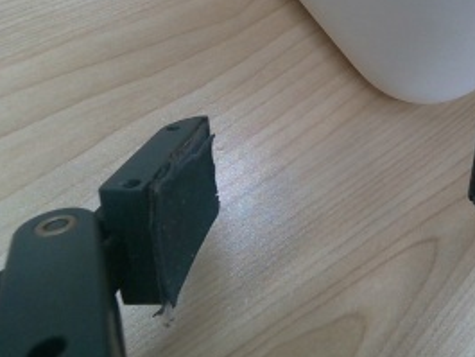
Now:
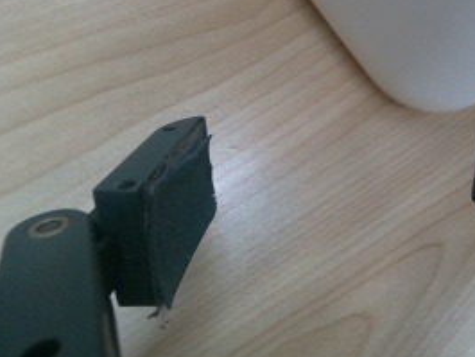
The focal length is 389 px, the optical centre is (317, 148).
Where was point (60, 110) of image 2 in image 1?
[41, 119]
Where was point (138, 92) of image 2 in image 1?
[121, 97]
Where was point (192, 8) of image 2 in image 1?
[174, 9]
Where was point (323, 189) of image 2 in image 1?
[313, 188]
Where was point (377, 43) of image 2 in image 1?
[362, 36]
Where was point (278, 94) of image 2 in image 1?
[265, 92]
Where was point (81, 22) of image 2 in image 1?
[61, 29]
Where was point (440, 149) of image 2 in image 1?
[433, 142]
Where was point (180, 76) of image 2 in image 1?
[163, 79]
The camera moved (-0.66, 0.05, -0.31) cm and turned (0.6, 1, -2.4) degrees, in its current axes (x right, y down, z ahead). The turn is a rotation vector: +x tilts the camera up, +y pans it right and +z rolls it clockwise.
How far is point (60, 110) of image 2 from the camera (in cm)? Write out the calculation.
In image 1: (41, 119)
Lens distortion: small
Corrected for the turn = (41, 119) rotated by (-0.6, -1, 2.4) degrees = (32, 111)
Parallax in x = 32 − 60 = -28 px
Pixels from centre = 32 − 317 = -285 px
Depth = (focal length × move right − pixels from centre × move ahead) ÷ parallax = (389 × (-0.66) − (-285) × (-0.31)) ÷ (-28) = (-256.74 − 88.35) ÷ (-28) = -345.09 ÷ (-28) = 12.3 cm
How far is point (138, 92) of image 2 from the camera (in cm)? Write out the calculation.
In image 1: (121, 97)
Lens distortion: small
Corrected for the turn = (121, 97) rotated by (-0.6, -1, 2.4) degrees = (115, 92)
Parallax in x = 115 − 138 = -23 px
Pixels from centre = 115 − 317 = -202 px
Depth = (focal length × move right − pixels from centre × move ahead) ÷ parallax = (389 × (-0.66) − (-202) × (-0.31)) ÷ (-23) = (-256.74 − 62.62) ÷ (-23) = -319.36 ÷ (-23) = 13.9 cm
